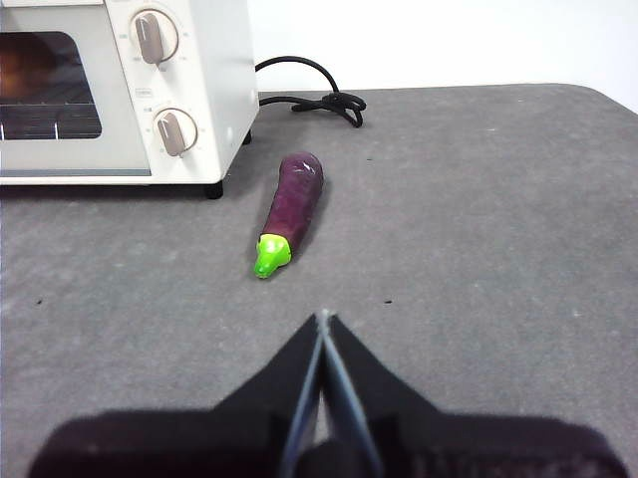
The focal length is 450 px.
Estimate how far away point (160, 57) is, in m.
0.348
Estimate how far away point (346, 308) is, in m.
0.313
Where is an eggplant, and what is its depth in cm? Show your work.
Position in the image: (295, 199)
Edges: (270, 211), (310, 222)
Apparent size = √((310 - 270)² + (222 - 211)²) = 41 px
Actual size ≈ 3.5 cm
Distance from the camera = focal length × actual size / apparent size = 450 × 3.5 / 41 = 38.4 cm
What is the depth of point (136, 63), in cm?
35.5
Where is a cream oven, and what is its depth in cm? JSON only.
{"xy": [125, 92], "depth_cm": 37.1}
